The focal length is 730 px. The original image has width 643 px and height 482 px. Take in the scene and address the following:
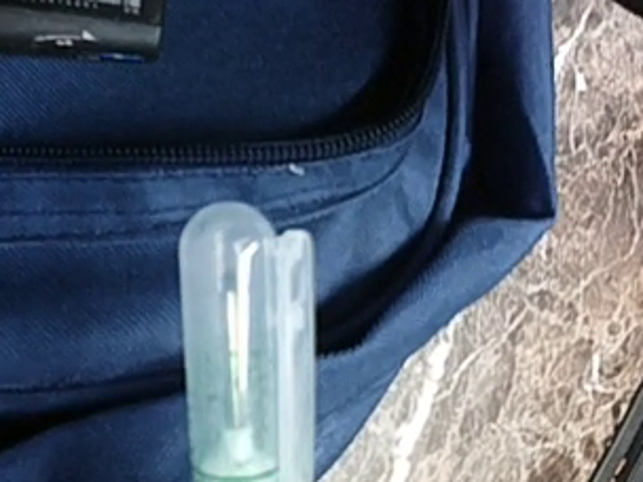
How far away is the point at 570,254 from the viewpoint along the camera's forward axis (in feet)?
0.91

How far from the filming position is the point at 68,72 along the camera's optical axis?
0.14 m

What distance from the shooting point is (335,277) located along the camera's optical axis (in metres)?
0.15

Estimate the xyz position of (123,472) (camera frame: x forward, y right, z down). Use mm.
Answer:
(120, -34, 41)

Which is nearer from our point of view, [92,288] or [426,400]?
[92,288]

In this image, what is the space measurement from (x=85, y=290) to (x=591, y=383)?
0.21 m

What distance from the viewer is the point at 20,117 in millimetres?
136

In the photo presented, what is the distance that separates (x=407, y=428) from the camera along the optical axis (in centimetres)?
22.9

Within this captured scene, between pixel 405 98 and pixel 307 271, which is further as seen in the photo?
pixel 405 98

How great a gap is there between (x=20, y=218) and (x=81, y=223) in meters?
0.01

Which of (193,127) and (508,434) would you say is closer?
(193,127)

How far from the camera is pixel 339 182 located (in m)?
0.15

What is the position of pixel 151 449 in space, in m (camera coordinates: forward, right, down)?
(0.124, -0.030, 0.038)

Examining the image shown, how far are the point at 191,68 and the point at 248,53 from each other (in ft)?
0.04

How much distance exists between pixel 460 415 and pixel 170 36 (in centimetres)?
15.8

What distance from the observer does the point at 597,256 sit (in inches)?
11.16

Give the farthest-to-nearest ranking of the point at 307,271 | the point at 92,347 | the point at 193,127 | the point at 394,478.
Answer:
the point at 394,478 > the point at 193,127 > the point at 92,347 > the point at 307,271

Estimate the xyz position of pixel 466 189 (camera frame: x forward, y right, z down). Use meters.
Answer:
(0.173, 0.035, -0.012)

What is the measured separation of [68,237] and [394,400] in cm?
13.2

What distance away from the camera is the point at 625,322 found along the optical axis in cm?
28.4

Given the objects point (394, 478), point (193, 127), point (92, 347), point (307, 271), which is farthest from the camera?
point (394, 478)

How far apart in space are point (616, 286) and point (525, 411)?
7.2 cm

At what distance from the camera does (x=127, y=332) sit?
0.13m
